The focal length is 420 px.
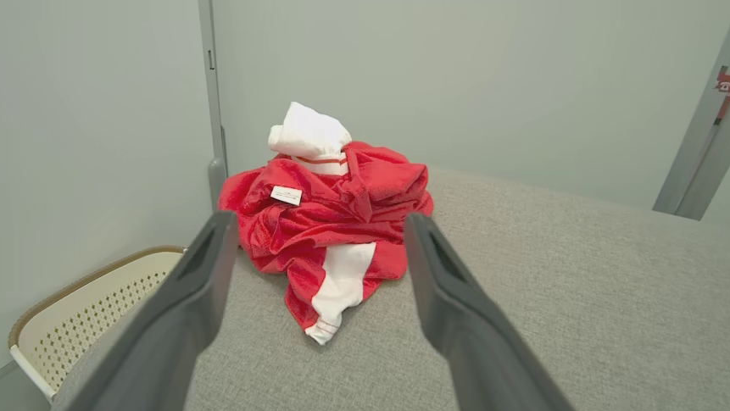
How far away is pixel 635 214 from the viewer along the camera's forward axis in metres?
0.50

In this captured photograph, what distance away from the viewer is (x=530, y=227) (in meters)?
0.44

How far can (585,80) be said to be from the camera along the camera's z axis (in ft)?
2.45

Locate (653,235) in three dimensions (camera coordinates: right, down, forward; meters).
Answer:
(0.289, 0.030, 0.456)

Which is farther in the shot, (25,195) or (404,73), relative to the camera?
(404,73)

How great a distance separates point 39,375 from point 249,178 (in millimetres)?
442

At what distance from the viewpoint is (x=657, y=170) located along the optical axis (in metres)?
0.77

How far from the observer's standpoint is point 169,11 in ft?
2.05

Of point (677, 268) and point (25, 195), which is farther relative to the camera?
point (25, 195)

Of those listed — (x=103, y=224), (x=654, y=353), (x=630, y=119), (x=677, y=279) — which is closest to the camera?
(x=654, y=353)

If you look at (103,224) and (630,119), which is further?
(630,119)

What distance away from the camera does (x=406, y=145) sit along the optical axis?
35.34 inches

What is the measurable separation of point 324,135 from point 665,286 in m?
0.32

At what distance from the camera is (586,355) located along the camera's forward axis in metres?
0.30

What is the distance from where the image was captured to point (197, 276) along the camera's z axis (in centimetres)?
7.8

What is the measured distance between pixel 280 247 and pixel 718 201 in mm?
791

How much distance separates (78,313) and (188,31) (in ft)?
1.69

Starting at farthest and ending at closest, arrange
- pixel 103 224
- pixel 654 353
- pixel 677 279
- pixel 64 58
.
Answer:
1. pixel 103 224
2. pixel 64 58
3. pixel 677 279
4. pixel 654 353

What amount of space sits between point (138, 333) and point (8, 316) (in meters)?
0.67

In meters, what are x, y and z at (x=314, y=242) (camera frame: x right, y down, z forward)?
(-0.040, 0.029, 0.317)

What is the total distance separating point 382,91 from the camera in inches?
34.28

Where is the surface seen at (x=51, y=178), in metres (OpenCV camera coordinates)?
(-0.443, -0.039, 0.523)

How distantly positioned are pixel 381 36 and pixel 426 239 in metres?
0.80
